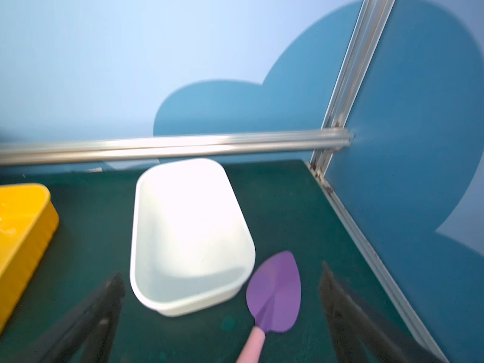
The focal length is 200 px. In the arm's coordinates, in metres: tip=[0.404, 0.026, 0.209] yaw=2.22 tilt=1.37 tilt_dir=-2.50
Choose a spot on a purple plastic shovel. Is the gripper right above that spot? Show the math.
Purple plastic shovel: pixel (274, 288)
Spot straight below the gripper: below the image
Offset right in the image: about 0.085 m
Offset up in the image: about 0.096 m
Image right, in the arm's axes = (cos(yaw), sin(yaw)) = (cos(2.22), sin(2.22)) = (-0.605, 0.797)
Image up, in the arm's axes = (-sin(yaw), cos(yaw)) = (-0.797, -0.605)
Move = offset right * image right + offset up * image up = 0.085 * (-0.605, 0.797) + 0.096 * (-0.797, -0.605) = (-0.128, 0.010) m
Goal = tip + move = (0.404, 0.026) + (-0.128, 0.010) = (0.276, 0.036) m
Length of the move = sqrt((-0.128)^2 + 0.010^2) = 0.128 m
Lined up (within 0.02 m)? 0.128 >= 0.02, so no
